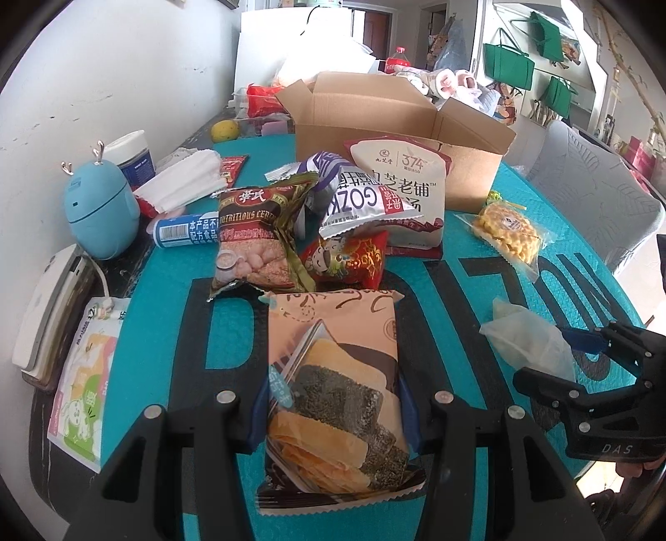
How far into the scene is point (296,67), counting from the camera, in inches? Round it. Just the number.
18
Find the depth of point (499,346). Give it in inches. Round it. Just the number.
6
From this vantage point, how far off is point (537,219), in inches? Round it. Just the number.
12
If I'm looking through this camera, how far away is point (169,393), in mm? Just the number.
126
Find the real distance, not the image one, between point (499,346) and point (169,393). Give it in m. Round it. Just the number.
0.23
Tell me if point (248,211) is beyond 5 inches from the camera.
yes
